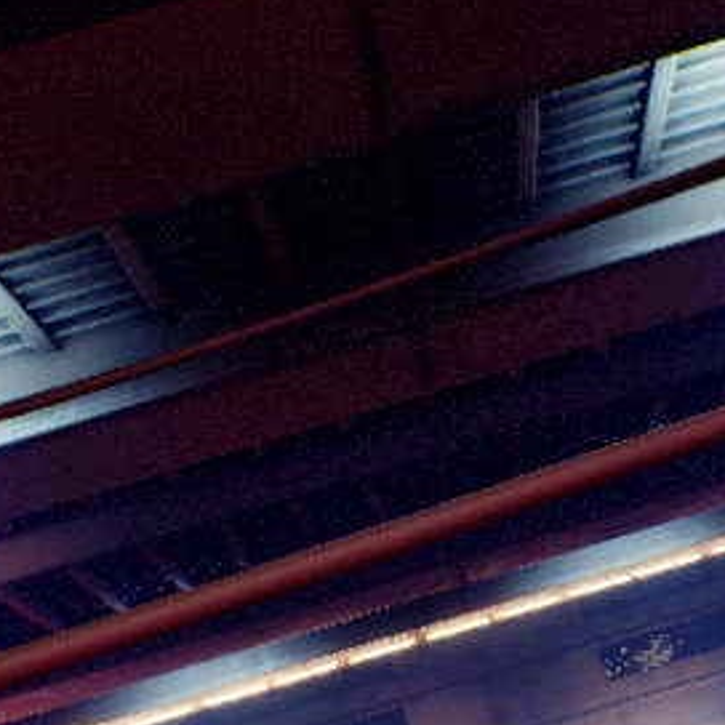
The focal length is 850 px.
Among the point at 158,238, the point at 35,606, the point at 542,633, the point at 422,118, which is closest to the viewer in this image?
the point at 422,118

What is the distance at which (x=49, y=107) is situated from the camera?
7.64 meters

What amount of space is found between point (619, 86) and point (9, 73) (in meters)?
7.44

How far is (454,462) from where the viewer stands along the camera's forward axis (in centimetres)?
2026

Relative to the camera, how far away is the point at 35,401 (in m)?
2.39

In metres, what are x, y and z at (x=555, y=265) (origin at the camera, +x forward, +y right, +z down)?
(11.84, 2.69, -1.29)

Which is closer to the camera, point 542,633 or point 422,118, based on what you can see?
point 422,118

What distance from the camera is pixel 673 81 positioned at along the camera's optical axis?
37.7 ft

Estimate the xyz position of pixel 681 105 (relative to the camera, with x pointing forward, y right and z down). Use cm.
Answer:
(1188, 439, -347)

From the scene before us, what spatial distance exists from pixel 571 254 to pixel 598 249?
372 millimetres

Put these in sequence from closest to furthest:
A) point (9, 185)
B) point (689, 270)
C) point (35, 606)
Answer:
point (9, 185) → point (689, 270) → point (35, 606)

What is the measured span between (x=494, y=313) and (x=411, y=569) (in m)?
11.1

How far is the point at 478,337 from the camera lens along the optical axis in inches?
491

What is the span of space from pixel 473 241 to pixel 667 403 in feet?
34.6

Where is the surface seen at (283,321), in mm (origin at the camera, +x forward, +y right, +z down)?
(2397, -213, -105)

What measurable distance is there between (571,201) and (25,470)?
8.77 meters

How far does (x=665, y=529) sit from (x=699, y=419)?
27383mm

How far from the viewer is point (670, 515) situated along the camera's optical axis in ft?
73.8

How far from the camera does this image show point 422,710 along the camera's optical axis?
39.4 metres

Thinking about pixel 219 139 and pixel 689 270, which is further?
pixel 689 270

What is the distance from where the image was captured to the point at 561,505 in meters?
21.6

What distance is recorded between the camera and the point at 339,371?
12.3 m

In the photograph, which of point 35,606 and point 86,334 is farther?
point 35,606
